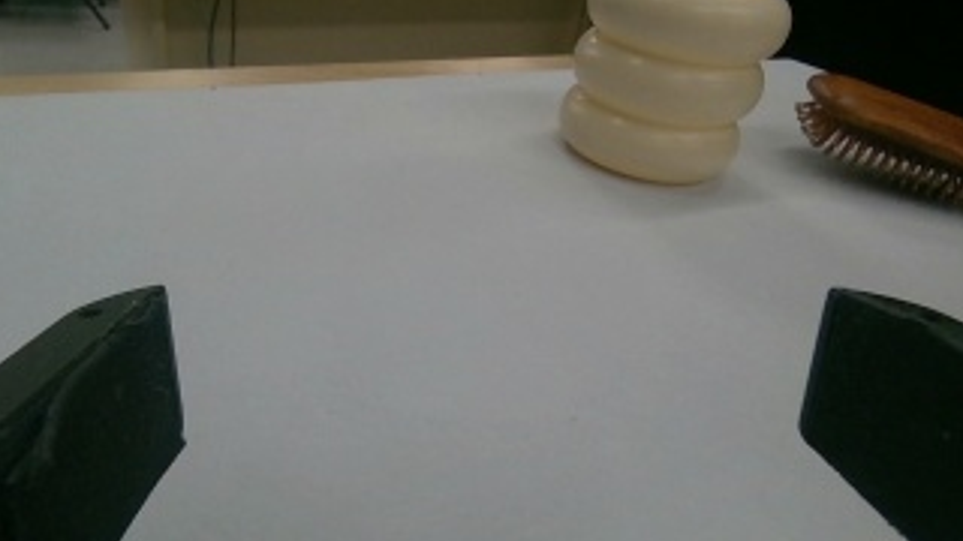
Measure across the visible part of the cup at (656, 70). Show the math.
Physical span ≈ 9.8 cm
Opposite edges: (574, 51), (759, 95)
Apparent span = sqrt((759 - 574)^2 + (95 - 51)^2) = 190 px
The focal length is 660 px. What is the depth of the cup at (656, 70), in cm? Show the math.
Distance = focal length * physical span / apparent span = 660 * 9.8 / 190 = 34.0 cm
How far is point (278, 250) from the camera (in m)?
0.27
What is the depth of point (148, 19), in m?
1.49
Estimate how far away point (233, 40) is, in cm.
149.2
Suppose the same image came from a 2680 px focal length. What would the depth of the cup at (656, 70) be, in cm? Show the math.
Distance = focal length * physical span / apparent span = 2680 * 9.8 / 190 = 138.2 cm
